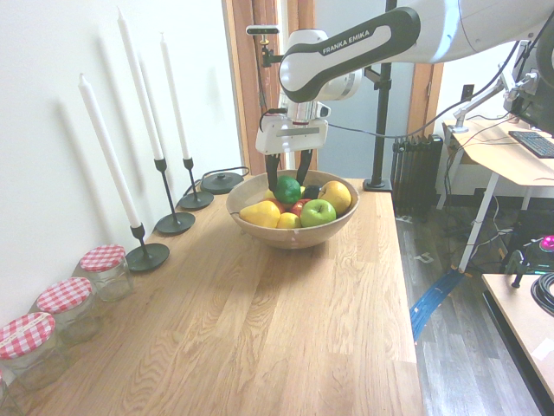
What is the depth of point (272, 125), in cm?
72.0
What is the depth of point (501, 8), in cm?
43.1
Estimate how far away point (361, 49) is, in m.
0.523
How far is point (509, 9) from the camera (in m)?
0.428
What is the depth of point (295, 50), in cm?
59.1
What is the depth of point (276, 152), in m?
0.770
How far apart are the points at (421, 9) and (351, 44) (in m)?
0.105
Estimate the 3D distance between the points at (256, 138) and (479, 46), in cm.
42.8
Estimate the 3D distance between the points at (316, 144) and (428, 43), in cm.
37.4
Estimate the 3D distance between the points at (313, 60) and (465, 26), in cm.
22.1
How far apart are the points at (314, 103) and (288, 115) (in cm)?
6.2
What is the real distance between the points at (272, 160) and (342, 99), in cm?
20.2
